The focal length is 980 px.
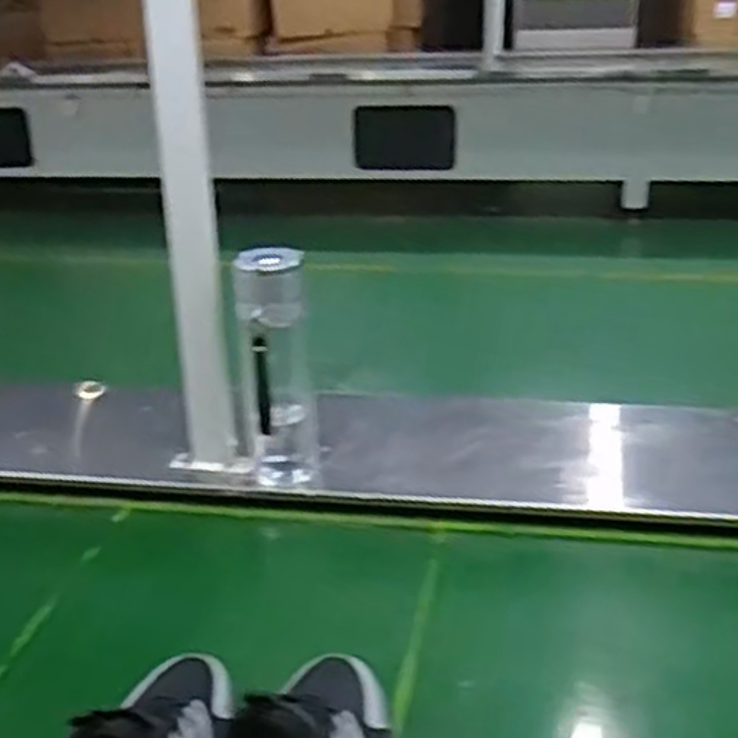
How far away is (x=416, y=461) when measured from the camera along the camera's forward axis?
1101mm

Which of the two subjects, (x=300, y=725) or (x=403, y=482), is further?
(x=403, y=482)

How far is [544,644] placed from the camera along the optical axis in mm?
839

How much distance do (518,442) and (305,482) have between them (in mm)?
246

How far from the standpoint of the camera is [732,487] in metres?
1.03

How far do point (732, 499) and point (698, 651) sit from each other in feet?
0.76

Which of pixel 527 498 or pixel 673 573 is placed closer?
pixel 673 573

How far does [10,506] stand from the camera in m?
1.07

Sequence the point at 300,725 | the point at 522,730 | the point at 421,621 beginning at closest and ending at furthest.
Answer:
the point at 300,725, the point at 522,730, the point at 421,621

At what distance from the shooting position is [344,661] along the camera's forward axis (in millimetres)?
730

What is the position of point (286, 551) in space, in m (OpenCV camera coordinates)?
(-0.086, 0.190, 1.015)

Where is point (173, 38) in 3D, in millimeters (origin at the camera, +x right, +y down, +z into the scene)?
(-182, -307, 910)

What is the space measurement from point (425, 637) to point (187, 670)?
206 millimetres

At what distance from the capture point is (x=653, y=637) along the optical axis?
0.86 m

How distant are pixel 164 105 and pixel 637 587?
63.6cm

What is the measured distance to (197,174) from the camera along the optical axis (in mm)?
960

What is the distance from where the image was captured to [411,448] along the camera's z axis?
3.643 ft

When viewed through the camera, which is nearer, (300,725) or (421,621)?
(300,725)

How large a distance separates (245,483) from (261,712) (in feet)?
1.60

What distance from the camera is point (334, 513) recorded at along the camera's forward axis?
1.06m

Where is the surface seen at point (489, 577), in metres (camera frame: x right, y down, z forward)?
(0.114, 0.197, 0.922)

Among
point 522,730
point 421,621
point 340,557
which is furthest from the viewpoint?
point 340,557

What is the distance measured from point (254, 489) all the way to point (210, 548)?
0.08 m
